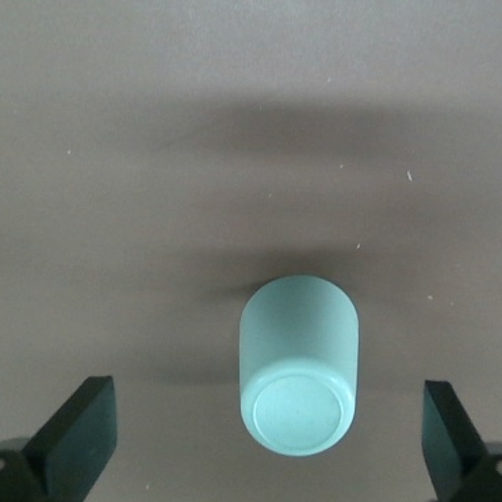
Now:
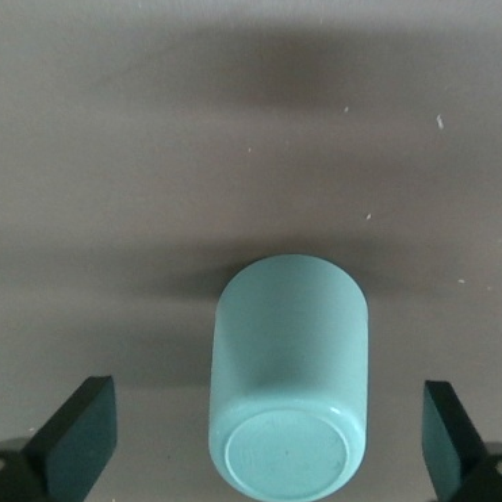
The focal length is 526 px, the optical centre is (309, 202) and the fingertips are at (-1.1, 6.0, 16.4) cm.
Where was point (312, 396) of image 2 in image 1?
[316, 367]
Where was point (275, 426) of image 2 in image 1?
[289, 390]
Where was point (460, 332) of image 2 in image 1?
[430, 338]
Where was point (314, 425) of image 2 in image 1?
[317, 388]
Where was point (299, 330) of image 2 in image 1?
[306, 325]
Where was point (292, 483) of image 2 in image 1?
[301, 437]
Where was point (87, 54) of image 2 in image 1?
[155, 126]
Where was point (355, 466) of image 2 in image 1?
[347, 423]
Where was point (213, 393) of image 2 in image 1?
[241, 372]
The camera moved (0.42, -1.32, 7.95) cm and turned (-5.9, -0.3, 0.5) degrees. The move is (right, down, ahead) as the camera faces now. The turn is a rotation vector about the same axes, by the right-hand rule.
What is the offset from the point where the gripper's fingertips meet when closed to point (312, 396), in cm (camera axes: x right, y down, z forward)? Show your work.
In image 1: (316, 367)
Lens distortion: small
Without the rotation = (316, 367) rotated by (5.9, 0.3, -0.5) degrees = (320, 309)
Disparity in y = 309 - 396 = -87 px
Pixels from centre = 309 - 202 = 107 px
Depth = (focal length * move down - pixels from centre * move ahead) / disparity = (526 * (-1.32) - 107 * 7.95) / (-87) = (-694.32 - 850.65) / (-87) = -1544.97 / (-87) = 17.8 cm
Right of the camera = (x - centre x) * depth / focal length = (312 - 309) * 17.8 / 526 = 0.1 cm
Down from the camera = (y - centre y) * depth / focal length = (396 - 202) * 17.8 / 526 = 6.6 cm
Offset = (right, down, depth) - fingertips = (0.1, 6.6, 17.8) - (-1.1, 6.0, 16.4) = (1.2, 0.6, 1.4) cm
Is that point where the fingertips would close? maybe
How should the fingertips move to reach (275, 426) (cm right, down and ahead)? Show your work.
In image 1: (289, 390)
Lens distortion: small
Without the rotation = (289, 390) rotated by (5.9, 0.3, -0.5) degrees = (294, 331)
Disparity in y = 331 - 426 = -95 px
Pixels from centre = 331 - 202 = 129 px
Depth = (focal length * move down - pixels from centre * move ahead) / disparity = (526 * (-1.32) - 129 * 7.95) / (-95) = (-694.32 - 1025.55) / (-95) = -1719.87 / (-95) = 18.1 cm
Right of the camera = (x - centre x) * depth / focal length = (275 - 309) * 18.1 / 526 = -1.2 cm
Down from the camera = (y - centre y) * depth / focal length = (426 - 202) * 18.1 / 526 = 7.7 cm
Offset = (right, down, depth) - fingertips = (-1.2, 7.7, 18.1) - (-1.1, 6.0, 16.4) = (-0.1, 1.7, 1.7) cm
Is that point where the fingertips would close? no
